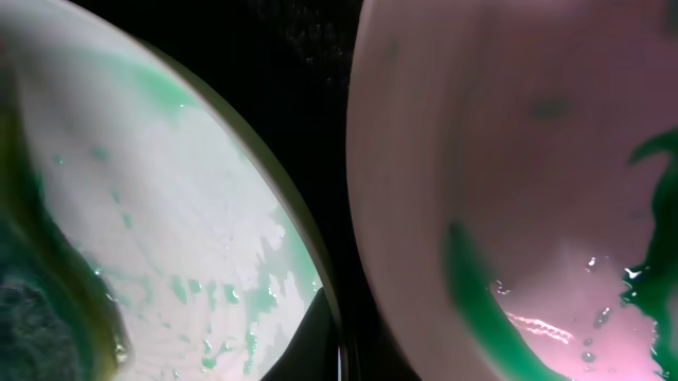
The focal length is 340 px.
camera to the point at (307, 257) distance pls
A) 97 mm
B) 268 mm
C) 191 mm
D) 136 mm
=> A) 97 mm
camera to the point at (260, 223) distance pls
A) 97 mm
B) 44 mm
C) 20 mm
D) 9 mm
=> A) 97 mm
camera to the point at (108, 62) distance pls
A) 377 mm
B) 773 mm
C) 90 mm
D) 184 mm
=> C) 90 mm
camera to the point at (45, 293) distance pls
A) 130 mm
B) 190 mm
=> A) 130 mm
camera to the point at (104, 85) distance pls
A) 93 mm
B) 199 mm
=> A) 93 mm
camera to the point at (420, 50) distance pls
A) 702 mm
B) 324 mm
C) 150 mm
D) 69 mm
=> D) 69 mm
